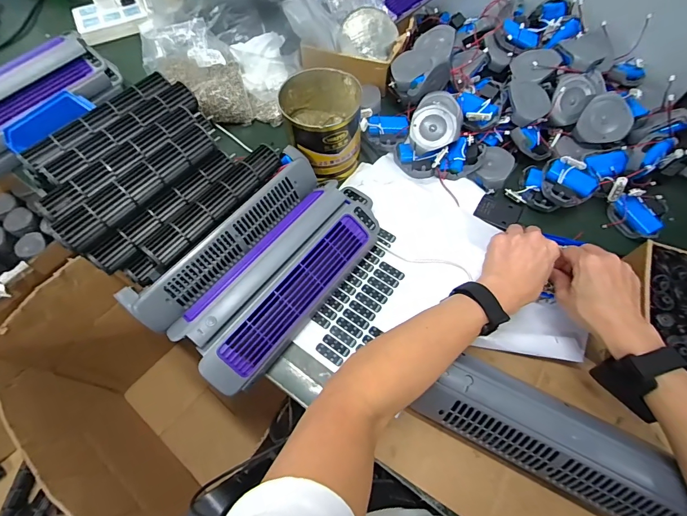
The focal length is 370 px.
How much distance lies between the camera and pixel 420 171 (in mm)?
590

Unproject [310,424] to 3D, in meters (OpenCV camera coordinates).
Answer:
(-0.024, 0.124, 0.273)

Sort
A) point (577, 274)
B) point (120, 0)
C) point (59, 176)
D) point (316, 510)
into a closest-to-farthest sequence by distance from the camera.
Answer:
1. point (316, 510)
2. point (577, 274)
3. point (59, 176)
4. point (120, 0)

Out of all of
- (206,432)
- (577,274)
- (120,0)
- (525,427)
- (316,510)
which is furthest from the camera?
(206,432)

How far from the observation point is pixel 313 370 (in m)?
0.47

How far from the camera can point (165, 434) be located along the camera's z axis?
3.356ft

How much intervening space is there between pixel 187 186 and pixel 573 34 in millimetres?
687

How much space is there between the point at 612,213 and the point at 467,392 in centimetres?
40.5

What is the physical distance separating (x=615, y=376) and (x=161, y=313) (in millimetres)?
521

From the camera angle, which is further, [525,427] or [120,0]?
[120,0]

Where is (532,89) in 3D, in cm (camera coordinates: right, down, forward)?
(30.3, -27.0, 58.9)

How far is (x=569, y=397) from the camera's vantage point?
460 millimetres

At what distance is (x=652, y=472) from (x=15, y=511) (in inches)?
49.82

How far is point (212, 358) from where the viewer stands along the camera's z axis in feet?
1.40

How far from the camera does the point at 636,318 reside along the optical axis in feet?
1.27

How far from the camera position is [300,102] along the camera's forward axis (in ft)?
1.92

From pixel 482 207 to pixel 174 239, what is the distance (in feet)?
1.42

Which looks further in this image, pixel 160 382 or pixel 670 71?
pixel 160 382

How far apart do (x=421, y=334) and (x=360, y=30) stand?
1.894 ft

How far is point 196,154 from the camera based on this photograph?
50.3 cm

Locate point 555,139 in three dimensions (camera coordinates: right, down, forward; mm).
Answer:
(359, -200, 623)

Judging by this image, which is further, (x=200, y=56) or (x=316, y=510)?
(x=200, y=56)

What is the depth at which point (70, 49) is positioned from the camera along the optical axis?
2.010ft
